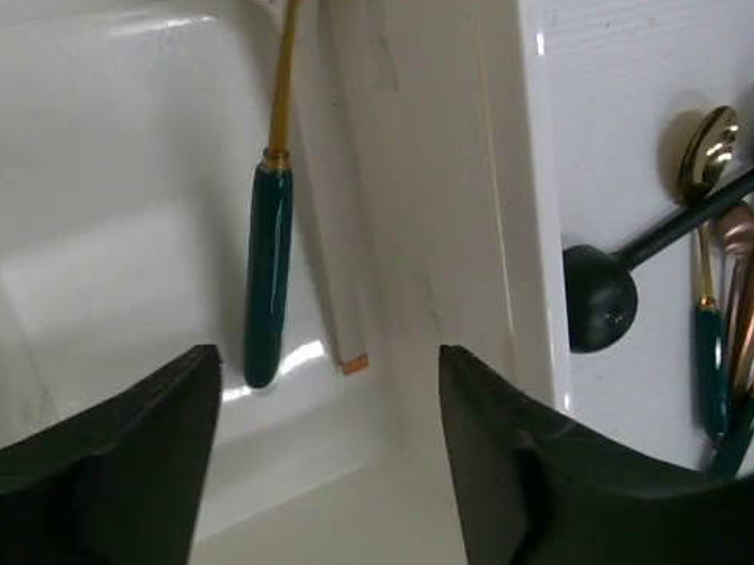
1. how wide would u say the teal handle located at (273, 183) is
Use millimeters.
I'd estimate 13 millimeters.
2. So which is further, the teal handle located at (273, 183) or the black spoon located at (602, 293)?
The black spoon, by depth.
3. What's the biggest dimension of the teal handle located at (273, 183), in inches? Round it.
3 inches, roughly.
